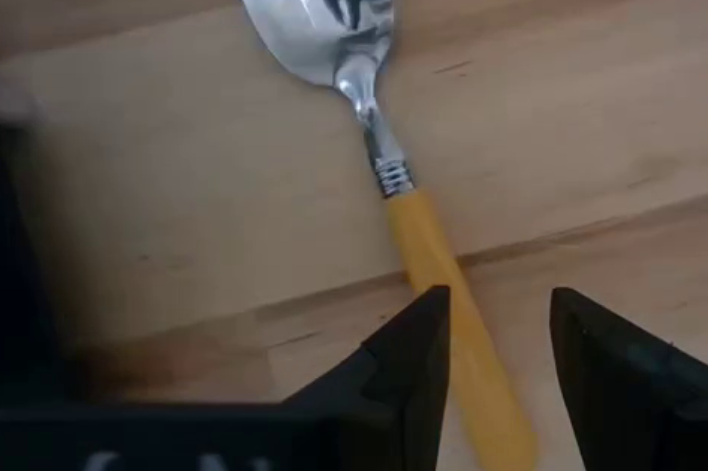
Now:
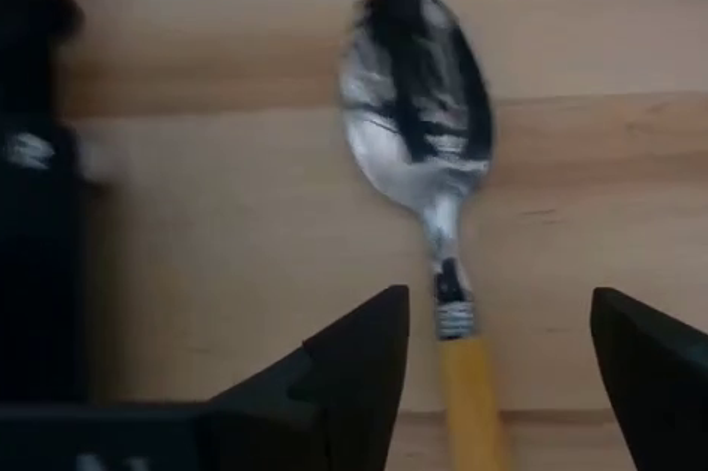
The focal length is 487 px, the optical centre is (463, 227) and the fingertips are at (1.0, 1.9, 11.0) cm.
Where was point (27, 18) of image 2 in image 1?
out of view
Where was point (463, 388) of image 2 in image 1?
[415, 240]
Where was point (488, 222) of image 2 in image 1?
[405, 83]
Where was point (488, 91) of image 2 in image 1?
out of view
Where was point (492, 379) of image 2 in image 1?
[442, 229]
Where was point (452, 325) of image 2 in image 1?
[391, 182]
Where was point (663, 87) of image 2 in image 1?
out of view
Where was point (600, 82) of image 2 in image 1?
out of view
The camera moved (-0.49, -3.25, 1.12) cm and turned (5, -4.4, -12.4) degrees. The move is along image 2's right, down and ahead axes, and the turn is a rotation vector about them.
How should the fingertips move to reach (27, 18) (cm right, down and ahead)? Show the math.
In image 1: out of view, so can't triangulate
Depth ~ 14.4 cm
Right of the camera ~ -13.0 cm
Down from the camera ~ -6.3 cm
Offset = (right, down, depth) - fingertips = (-13.0, -6.3, 14.4) - (1.0, 1.9, 11.0) = (-14.0, -8.2, 3.4) cm
Between the fingers? no
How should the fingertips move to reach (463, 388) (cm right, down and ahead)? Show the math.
In image 1: (415, 240)
Lens distortion: small
Without the rotation = (415, 240) rotated by (-5, 4.4, 12.4) degrees = (446, 276)
Parallax in y = 276 - 388 = -112 px
Pixels from centre = 276 - 227 = 49 px
Depth = (focal length * move down - pixels from centre * move ahead) / parallax = (487 * (-3.25) - 49 * 1.12) / (-112) = (-1582.75 - 54.88) / (-112) = -1637.63 / (-112) = 14.6 cm
Right of the camera = (x - centre x) * depth / focal length = (463 - 463) * 14.6 / 487 = 0.0 cm
Down from the camera = (y - centre y) * depth / focal length = (388 - 227) * 14.6 / 487 = 4.8 cm
Offset = (right, down, depth) - fingertips = (0.0, 4.8, 14.6) - (1.0, 1.9, 11.0) = (-1.0, 2.9, 3.6) cm
Between the fingers? no
